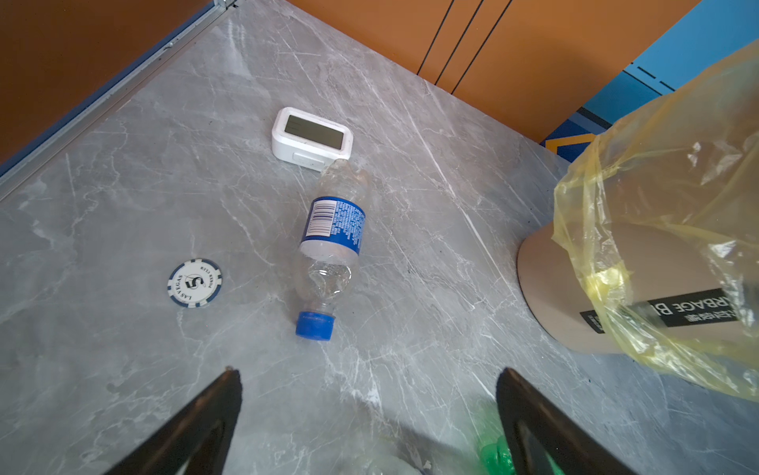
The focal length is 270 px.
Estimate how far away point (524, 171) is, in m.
0.461
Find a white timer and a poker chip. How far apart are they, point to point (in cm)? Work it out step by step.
White timer: at (312, 137), depth ≈ 30.3 cm
Poker chip: at (195, 282), depth ≈ 23.1 cm
Offset in the image plane ≈ 16.5 cm
Depth offset = 30.3 - 23.1 = 7.2 cm
Total distance = √(offset in the image plane² + depth offset²) = √(16.5² + 7.2²) = 18.0 cm
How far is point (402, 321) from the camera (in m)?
0.279
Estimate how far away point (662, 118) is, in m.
0.199
